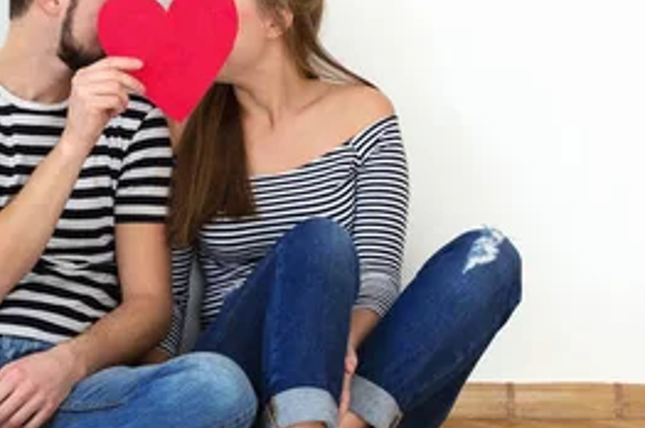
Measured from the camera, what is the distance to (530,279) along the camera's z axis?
7.86 feet

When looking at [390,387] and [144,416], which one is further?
[390,387]

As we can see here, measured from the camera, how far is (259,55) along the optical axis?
2.11m

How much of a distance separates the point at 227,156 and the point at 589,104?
585 millimetres

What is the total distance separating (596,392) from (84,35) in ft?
3.20

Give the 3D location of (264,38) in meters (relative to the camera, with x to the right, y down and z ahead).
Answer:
(-0.08, -0.23, 2.10)

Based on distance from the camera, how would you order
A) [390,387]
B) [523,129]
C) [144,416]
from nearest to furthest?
[144,416], [390,387], [523,129]

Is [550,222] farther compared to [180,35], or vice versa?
[550,222]

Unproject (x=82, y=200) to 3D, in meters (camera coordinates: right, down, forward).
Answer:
(-0.29, -0.02, 1.96)

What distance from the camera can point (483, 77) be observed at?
2353 mm

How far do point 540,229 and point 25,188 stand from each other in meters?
0.89

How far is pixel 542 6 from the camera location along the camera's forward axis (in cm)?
234

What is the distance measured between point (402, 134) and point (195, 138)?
0.37m

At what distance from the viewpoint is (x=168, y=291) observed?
197cm

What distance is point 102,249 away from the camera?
1987mm

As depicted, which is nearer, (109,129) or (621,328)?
(109,129)

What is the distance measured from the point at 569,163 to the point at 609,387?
343mm

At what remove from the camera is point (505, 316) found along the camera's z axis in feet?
6.54

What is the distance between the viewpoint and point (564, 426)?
2.37 metres

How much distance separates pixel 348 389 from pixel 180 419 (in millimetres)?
335

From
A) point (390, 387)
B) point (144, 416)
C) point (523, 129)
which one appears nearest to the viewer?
point (144, 416)

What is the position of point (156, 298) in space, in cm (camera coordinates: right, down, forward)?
(-20, 10, 195)

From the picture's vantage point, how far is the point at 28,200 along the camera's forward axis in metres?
1.76
